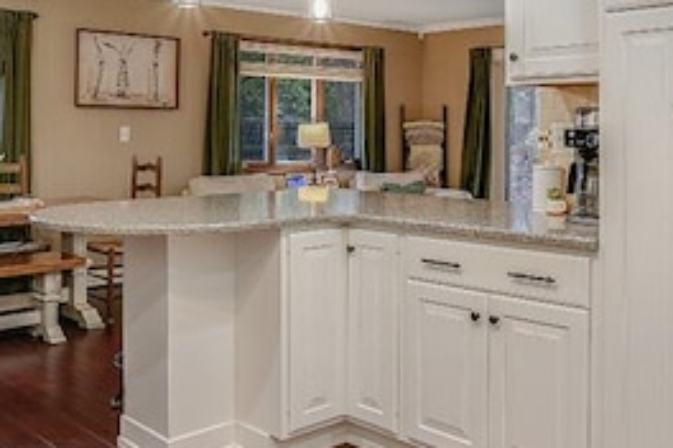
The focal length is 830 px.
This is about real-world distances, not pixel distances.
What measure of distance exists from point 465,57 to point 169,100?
3.27m

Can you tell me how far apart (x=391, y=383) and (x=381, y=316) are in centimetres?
24

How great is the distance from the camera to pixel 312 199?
3.75m

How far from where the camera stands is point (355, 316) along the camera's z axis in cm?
318

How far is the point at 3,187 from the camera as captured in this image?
18.4 ft

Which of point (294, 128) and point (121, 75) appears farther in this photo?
point (294, 128)

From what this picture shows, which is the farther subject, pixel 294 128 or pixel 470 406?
pixel 294 128

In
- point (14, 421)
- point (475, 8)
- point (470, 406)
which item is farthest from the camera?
point (475, 8)

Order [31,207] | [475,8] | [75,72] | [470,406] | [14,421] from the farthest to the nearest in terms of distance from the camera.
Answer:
[475,8]
[75,72]
[31,207]
[14,421]
[470,406]

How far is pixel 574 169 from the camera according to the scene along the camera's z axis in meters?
3.06

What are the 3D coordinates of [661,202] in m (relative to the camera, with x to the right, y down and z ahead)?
(0.91, -0.06, 2.26)

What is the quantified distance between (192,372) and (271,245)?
575mm

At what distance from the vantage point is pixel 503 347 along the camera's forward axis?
8.82ft

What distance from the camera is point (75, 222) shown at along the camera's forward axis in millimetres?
2881

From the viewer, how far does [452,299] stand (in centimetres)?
283

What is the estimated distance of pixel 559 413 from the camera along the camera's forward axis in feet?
8.39

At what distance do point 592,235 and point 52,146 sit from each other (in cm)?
497

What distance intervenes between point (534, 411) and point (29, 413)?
2324 millimetres

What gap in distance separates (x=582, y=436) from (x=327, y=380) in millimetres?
1035

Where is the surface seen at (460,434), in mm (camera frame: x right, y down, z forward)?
(426, 707, 2855)

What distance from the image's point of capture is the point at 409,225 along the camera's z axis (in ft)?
9.66

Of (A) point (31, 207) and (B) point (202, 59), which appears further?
(B) point (202, 59)

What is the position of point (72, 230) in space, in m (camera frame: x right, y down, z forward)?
(-0.87, 0.01, 2.81)
